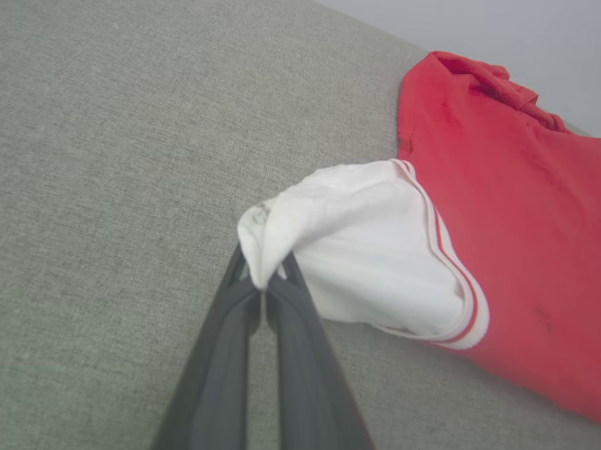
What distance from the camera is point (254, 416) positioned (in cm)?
13.7

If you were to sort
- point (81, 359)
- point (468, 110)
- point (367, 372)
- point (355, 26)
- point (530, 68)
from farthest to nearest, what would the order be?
point (530, 68), point (355, 26), point (468, 110), point (367, 372), point (81, 359)

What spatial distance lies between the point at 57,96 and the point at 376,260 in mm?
197

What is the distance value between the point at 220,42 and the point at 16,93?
149 mm

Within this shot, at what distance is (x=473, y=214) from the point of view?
0.24 metres

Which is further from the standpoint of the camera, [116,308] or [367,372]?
[367,372]

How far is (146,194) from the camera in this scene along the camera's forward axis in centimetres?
16.0

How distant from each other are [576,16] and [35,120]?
2.511 ft

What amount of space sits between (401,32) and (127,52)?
0.52m

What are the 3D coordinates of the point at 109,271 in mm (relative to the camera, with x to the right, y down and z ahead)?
(-88, 22, 139)

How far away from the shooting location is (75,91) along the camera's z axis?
0.17 metres

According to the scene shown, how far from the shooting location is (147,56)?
208 millimetres

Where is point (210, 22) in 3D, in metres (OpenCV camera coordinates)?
(-0.077, -0.174, 0.258)

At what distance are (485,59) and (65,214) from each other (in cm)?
71.0

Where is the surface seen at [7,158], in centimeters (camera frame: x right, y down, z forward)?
(-14.7, -3.3, 14.2)

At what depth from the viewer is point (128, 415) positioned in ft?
0.40

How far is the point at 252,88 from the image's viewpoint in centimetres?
22.7

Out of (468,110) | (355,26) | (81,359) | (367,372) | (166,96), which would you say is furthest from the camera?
(355,26)

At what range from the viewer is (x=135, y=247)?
147 mm

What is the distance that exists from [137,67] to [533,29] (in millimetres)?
661

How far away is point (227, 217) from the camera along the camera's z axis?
0.17 metres

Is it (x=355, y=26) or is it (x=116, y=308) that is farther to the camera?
(x=355, y=26)

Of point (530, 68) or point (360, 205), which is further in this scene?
point (530, 68)
